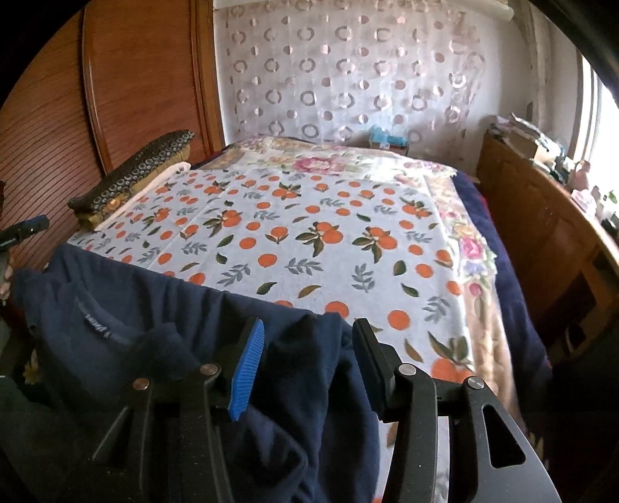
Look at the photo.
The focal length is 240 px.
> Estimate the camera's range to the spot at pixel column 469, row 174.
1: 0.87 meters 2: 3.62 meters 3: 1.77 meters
3
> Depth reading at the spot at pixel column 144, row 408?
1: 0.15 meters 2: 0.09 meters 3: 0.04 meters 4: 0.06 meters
4
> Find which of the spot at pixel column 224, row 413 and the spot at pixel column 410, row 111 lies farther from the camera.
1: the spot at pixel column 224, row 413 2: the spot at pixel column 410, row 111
2
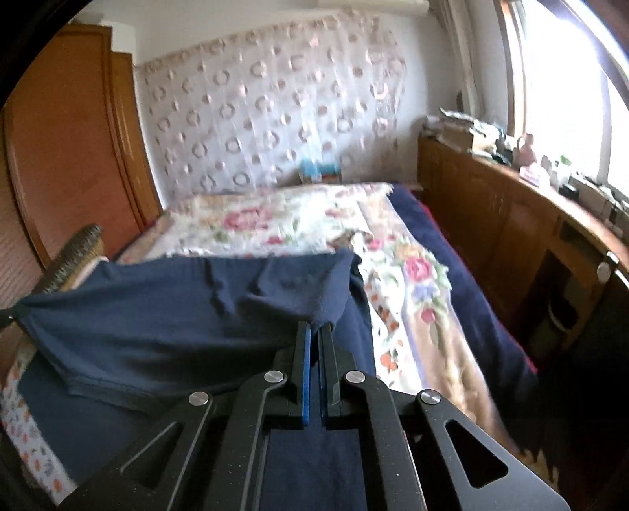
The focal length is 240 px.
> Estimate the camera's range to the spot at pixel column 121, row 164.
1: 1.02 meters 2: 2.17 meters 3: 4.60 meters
1
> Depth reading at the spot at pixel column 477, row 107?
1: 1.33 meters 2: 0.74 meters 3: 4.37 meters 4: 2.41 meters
1
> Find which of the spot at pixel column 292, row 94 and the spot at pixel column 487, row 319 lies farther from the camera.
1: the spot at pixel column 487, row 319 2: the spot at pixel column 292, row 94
2
